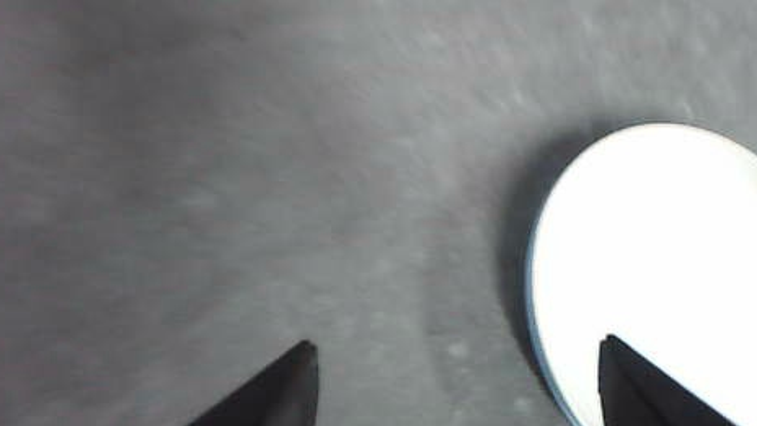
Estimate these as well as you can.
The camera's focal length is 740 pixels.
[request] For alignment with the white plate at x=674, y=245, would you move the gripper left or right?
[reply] Right.
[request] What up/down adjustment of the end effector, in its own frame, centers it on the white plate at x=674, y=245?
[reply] Down: 4.5 inches.
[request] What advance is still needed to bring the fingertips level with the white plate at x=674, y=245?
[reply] Around 11.2 inches.
